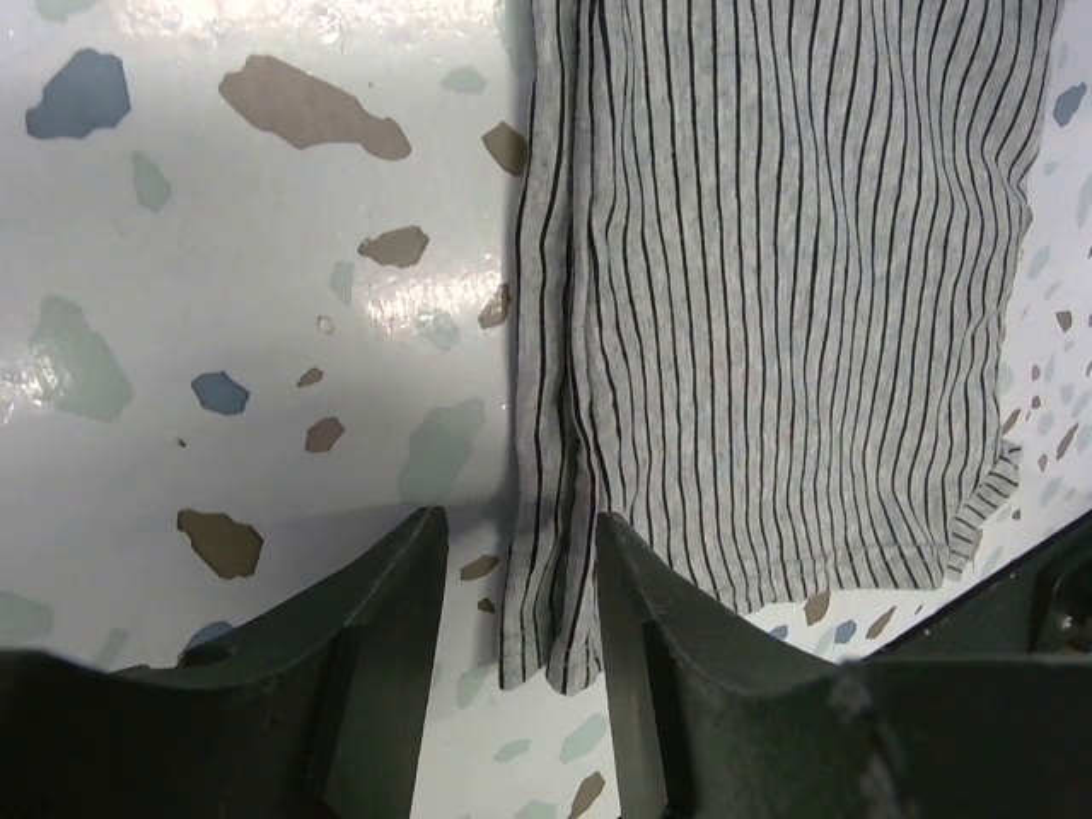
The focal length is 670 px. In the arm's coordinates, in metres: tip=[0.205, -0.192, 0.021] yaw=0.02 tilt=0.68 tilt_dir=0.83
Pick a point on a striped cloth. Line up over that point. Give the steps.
Striped cloth: at (772, 220)
Going straight down, the gripper lands at: (492, 497)
Gap right in the picture ≈ 0.076 m
Gap up in the picture ≈ 0.062 m
Picture right, in the arm's axes = (cos(yaw), sin(yaw)) = (cos(0.02), sin(0.02)) = (1.000, 0.020)
Picture up, in the arm's axes = (-sin(yaw), cos(yaw)) = (-0.020, 1.000)
Move = gap right × picture right + gap up × picture up = 0.076 × (1.000, 0.020) + 0.062 × (-0.020, 1.000) = (0.075, 0.064) m
Target = tip + move = (0.205, -0.192) + (0.075, 0.064) = (0.280, -0.128) m
Length of the move = √(0.075² + 0.064²) = 0.099 m
Lined up already (within 0.02 m)? 0.099 ≥ 0.02, so no
